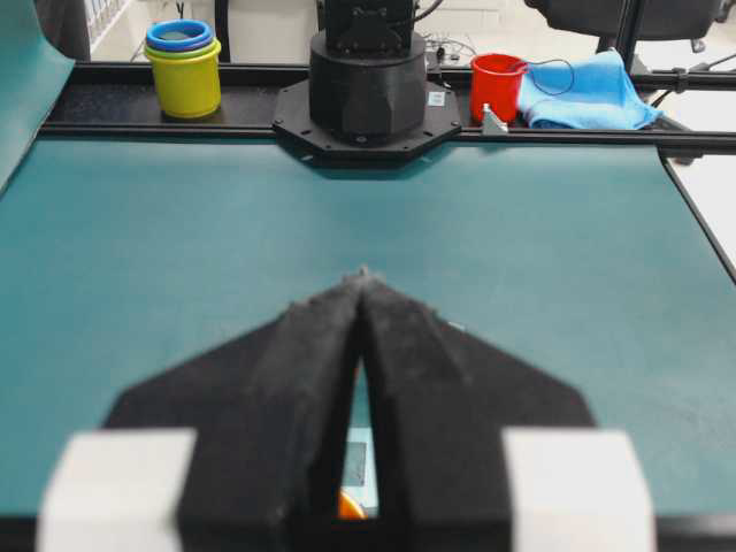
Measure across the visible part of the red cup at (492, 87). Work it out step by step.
Physical size ≈ 5.5 cm
Opposite edges: (471, 87), (519, 89)
Apparent size = √((519 - 471)² + (89 - 87)²) = 48 px
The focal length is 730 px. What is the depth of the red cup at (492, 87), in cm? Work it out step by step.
Depth = focal length × physical size / apparent size = 730 × 5.5 / 48 = 83.6 cm
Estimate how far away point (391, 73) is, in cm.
72.6
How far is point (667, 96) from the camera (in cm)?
96.8
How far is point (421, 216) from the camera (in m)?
0.704
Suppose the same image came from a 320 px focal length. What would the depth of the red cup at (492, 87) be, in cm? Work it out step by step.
Depth = focal length × physical size / apparent size = 320 × 5.5 / 48 = 36.7 cm
